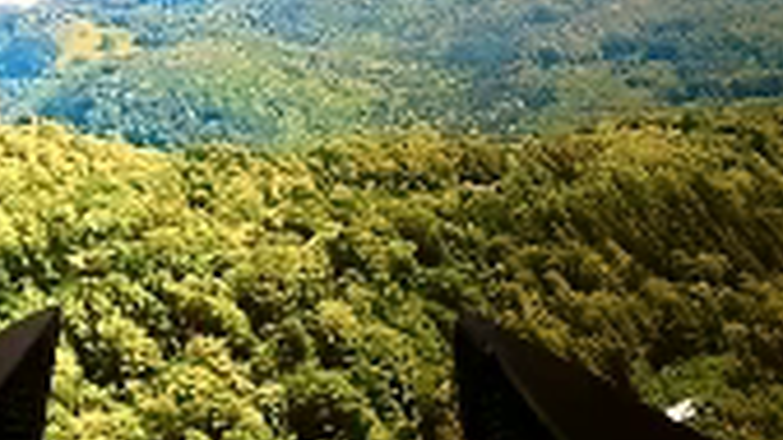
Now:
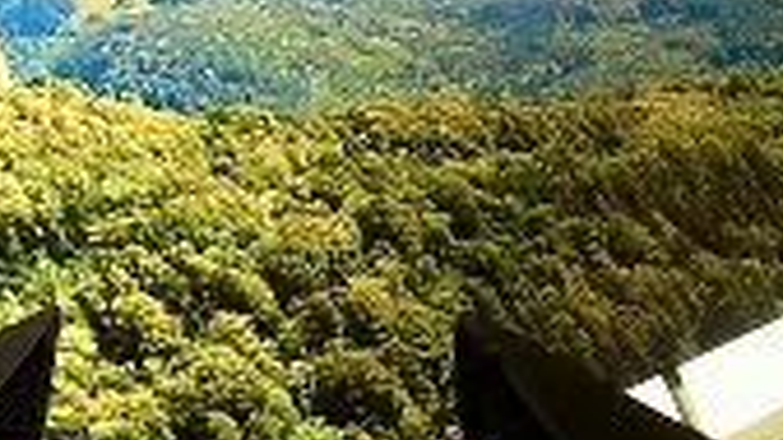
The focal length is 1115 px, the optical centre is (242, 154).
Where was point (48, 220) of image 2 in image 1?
[34, 251]
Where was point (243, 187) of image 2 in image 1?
[219, 219]
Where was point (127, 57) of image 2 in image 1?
[110, 98]
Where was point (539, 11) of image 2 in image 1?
[506, 52]
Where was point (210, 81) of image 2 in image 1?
[191, 120]
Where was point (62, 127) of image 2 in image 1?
[48, 163]
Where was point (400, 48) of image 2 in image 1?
[373, 88]
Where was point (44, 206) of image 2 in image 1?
[30, 238]
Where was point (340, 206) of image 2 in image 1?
[311, 236]
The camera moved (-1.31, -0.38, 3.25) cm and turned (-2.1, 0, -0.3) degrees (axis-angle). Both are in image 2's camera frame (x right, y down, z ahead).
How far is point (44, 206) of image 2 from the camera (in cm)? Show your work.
Same point in image 1: (30, 238)
Lens distortion: small
With the camera's turn undone = (30, 238) rotated by (2.1, 0, 0.3) degrees = (30, 196)
Disparity in x = 30 - 44 = -14 px
Pixels from centre = 30 - 242 = -212 px
Depth = (focal length * move right - pixels from centre * move ahead) / disparity = (1115 * (-1.31) - (-212) * 3.25) / (-14) = (-1460.65 - (-689)) / (-14) = -771.65 / (-14) = 55.1 cm
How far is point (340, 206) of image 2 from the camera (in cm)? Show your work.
Same point in image 1: (311, 236)
Lens distortion: small
With the camera's turn undone = (311, 236) rotated by (2.1, 0, 0.3) degrees = (311, 195)
Disparity in x = 311 - 340 = -29 px
Pixels from centre = 311 - 242 = 69 px
Depth = (focal length * move right - pixels from centre * move ahead) / disparity = (1115 * (-1.31) - 69 * 3.25) / (-29) = (-1460.65 - 224.25) / (-29) = -1684.9 / (-29) = 58.1 cm
